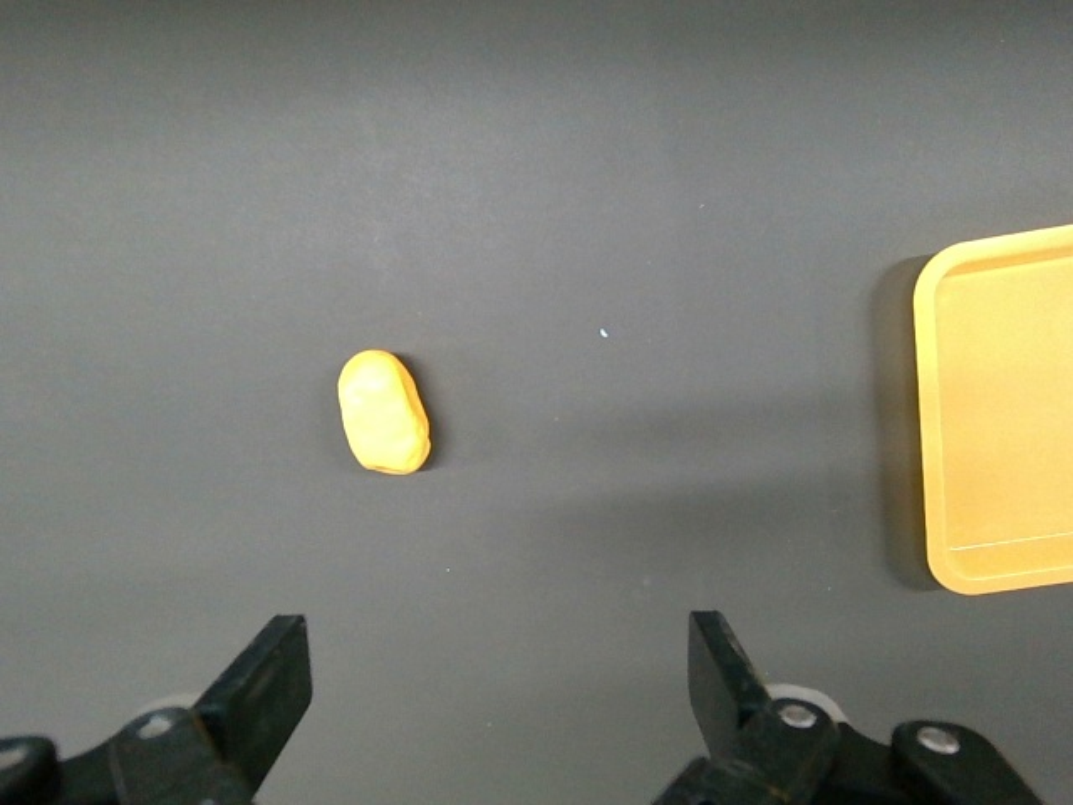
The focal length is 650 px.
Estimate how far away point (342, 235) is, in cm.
47.6
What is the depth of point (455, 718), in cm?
54.2
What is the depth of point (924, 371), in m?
0.45
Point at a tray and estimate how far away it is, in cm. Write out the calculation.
Pixel: (993, 301)
Opposite edges: (993, 238), (993, 591)
Span in the image = 591 - 238 = 353 px
Actual span ≈ 26.1 cm
Depth = focal length · actual span / span in the image = 650 · 26.1 / 353 = 48.1 cm
